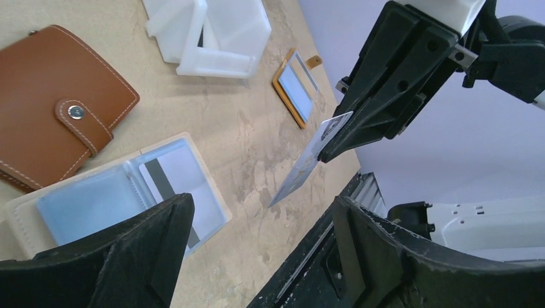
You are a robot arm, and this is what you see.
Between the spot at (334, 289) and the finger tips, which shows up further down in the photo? The spot at (334, 289)
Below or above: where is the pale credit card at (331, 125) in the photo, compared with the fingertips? Above
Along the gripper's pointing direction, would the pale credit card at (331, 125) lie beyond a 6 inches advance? No
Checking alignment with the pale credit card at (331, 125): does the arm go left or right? Right
